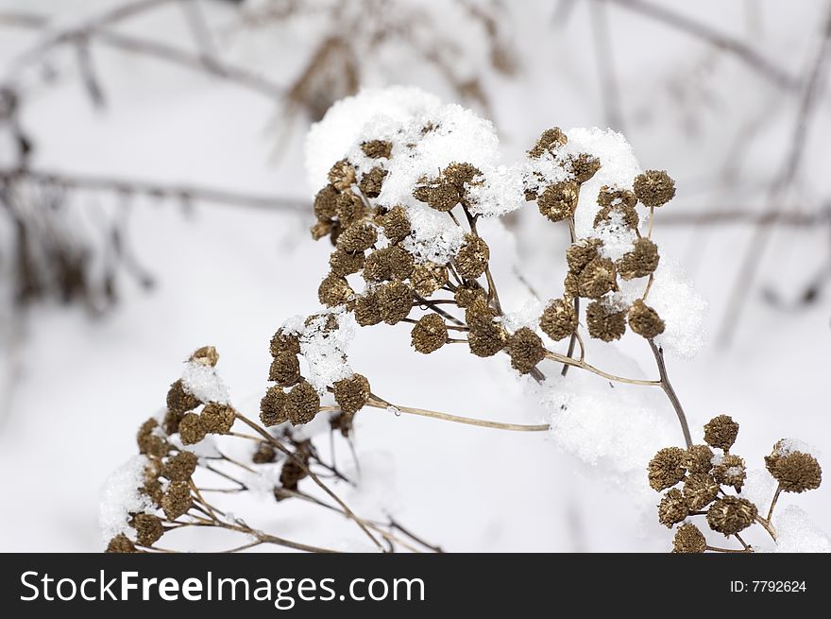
[request] Depth estimate for the dried seed pod @ (x=793, y=469), please.
[reply] The dried seed pod @ (x=793, y=469) sits about 21.4 cm away.
[request] distance from the dried seed pod @ (x=793, y=469) to the point at (x=645, y=259)?
[reply] Around 4.7 cm.
[request] Compute the depth of the point at (x=645, y=259) in camera coordinates.
[reply] Around 21.2 cm.
[request] What distance separates the point at (x=478, y=335) from the camera?
[reply] 21.8 cm from the camera.
[request] How much distance separates the camera from the point at (x=445, y=175)?
[reply] About 22.3 cm.
[request] Can you tell how far the point at (x=611, y=320) is from the camera?
[reply] 21.5 cm from the camera.
